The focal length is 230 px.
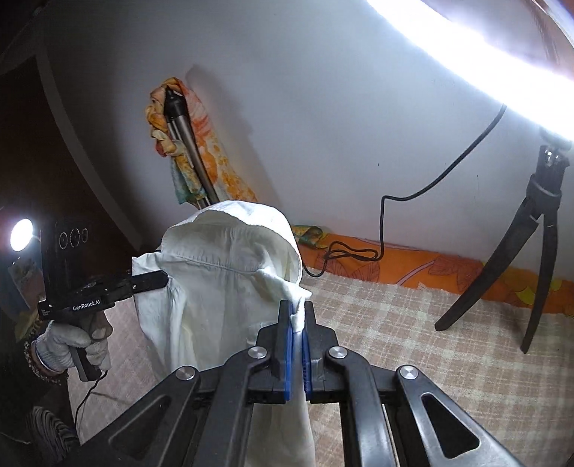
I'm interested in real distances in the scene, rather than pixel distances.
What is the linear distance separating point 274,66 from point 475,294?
301 millimetres

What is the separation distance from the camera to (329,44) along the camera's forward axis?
16.3cm

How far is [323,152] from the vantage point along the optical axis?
0.268 meters

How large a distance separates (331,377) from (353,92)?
0.228m

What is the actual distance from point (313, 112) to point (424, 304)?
0.246m

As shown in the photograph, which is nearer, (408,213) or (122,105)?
(408,213)

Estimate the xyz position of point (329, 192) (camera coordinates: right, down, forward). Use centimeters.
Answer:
(5.8, -5.5, 30.8)

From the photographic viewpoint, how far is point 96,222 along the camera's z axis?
4.070ft

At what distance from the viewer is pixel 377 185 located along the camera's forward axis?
9.99 inches

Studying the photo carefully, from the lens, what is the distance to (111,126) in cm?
57.7

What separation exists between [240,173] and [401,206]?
0.261 m

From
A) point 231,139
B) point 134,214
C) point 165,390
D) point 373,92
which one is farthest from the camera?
point 134,214

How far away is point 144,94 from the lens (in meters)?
0.358

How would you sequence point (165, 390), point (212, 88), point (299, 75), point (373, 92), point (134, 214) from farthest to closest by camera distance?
point (134, 214) > point (212, 88) > point (299, 75) > point (373, 92) > point (165, 390)

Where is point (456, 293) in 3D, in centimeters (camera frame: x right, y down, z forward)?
(19.2, 6.6, 20.8)

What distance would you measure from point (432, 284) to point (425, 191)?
10.9cm

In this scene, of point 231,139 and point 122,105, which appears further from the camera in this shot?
point 122,105

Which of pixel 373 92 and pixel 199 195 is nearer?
pixel 373 92

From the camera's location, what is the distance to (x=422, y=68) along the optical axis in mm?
133

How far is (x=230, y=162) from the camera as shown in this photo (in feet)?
1.221

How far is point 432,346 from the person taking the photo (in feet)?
0.587

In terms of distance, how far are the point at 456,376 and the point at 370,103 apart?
27.3cm

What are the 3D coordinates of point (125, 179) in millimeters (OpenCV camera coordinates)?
(-742, -258, 866)
